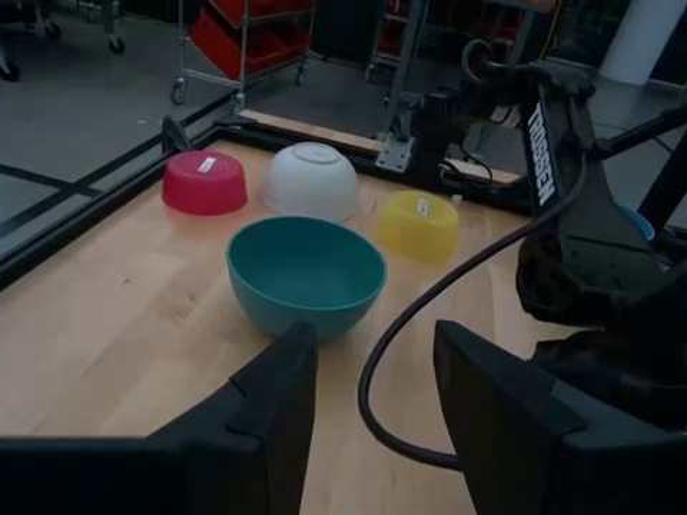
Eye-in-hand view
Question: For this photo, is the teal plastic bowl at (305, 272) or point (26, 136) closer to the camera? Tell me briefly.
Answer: It looks like the teal plastic bowl at (305, 272) is nearer.

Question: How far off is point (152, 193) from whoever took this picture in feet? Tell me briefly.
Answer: 2.0 ft, roughly.

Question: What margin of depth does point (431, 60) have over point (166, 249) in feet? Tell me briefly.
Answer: Something like 10.8 ft.

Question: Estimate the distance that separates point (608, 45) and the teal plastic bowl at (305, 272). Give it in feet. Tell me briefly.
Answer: Somewhere around 17.9 ft.

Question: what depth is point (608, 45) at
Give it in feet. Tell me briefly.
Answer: 15.4 ft, roughly.

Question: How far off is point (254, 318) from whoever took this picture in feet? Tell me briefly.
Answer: Somewhere near 1.4 ft.

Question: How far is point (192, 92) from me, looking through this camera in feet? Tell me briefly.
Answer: Close to 10.0 ft.

